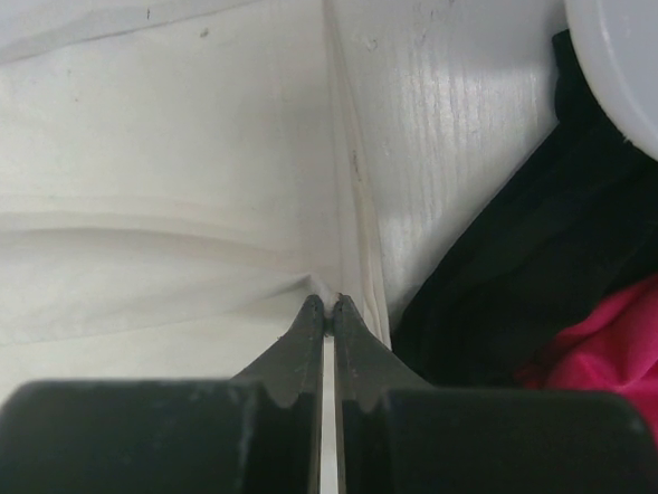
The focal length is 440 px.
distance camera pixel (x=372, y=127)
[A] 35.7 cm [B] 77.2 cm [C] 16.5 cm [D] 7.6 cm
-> C
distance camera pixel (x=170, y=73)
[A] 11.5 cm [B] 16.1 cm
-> B
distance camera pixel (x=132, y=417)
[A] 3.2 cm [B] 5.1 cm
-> A
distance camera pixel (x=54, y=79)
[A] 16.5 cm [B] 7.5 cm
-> A
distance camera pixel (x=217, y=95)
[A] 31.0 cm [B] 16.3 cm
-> B
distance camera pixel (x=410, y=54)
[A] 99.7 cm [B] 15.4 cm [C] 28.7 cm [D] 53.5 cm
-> B
